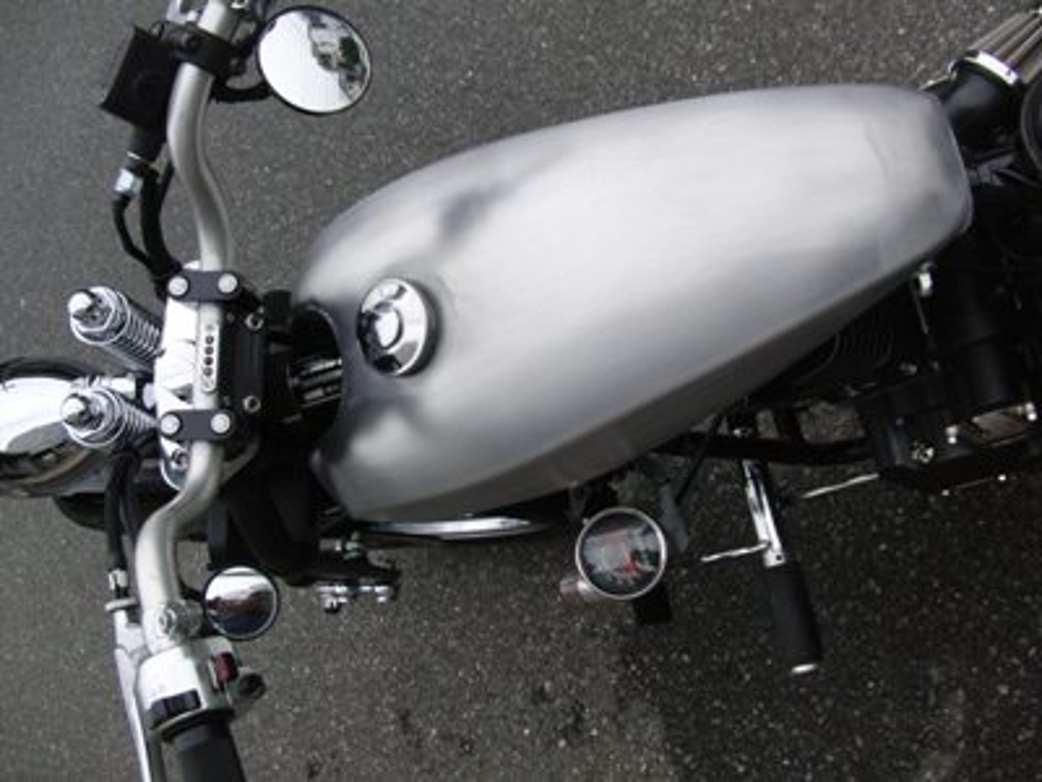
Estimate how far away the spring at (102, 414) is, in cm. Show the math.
Edge pixels: (61, 419), (154, 419)
True size ≈ 7.3 cm
Apparent size = 154 − 61 = 93 px
Focal length ≈ 1110 px
Distance from the camera = focal length × true size ÷ apparent size = 1110 × 7.3 ÷ 93 = 87.1 cm
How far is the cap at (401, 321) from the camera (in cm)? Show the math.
Edge pixels: (396, 278), (396, 376)
True size ≈ 6.7 cm
Apparent size = 376 − 278 = 98 px
Distance from the camera = focal length × true size ÷ apparent size = 1110 × 6.7 ÷ 98 = 75.9 cm
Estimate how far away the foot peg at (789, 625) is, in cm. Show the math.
Edge pixels: (779, 565), (808, 673)
True size ≈ 11.5 cm
Apparent size = √((808 − 779)² + (673 − 565)²) = 112 px
Distance from the camera = focal length × true size ÷ apparent size = 1110 × 11.5 ÷ 112 = 114.0 cm
